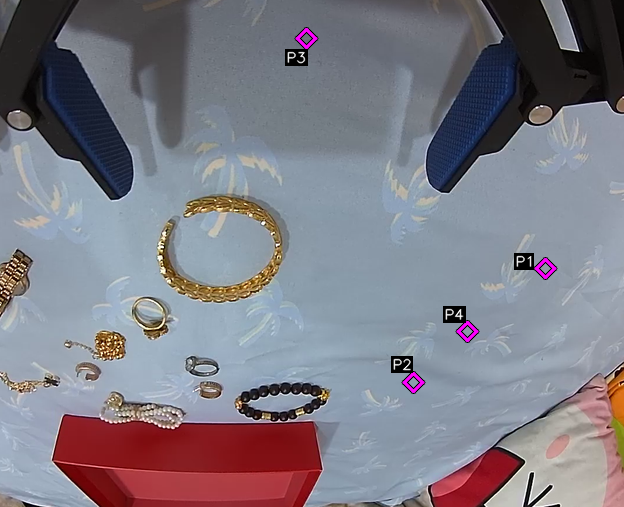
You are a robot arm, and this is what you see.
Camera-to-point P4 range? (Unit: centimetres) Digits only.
24
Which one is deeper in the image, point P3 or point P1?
point P1
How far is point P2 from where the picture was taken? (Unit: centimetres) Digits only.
28
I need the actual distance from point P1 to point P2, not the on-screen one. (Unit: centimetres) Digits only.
14
